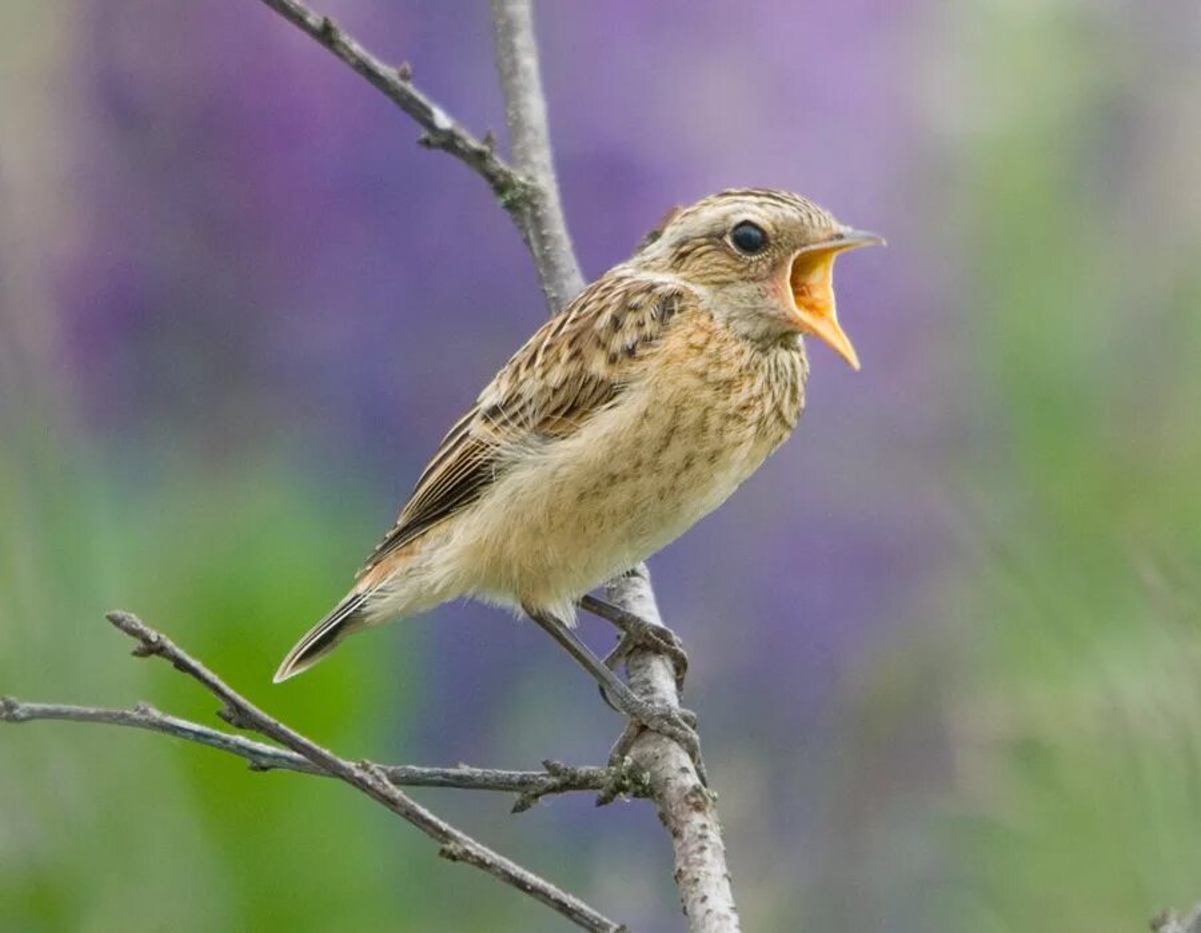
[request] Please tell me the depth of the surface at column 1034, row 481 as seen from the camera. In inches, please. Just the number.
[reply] 16.3
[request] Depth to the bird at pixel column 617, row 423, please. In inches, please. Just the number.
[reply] 13.0
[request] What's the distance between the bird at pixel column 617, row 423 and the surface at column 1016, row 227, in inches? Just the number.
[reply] 5.9
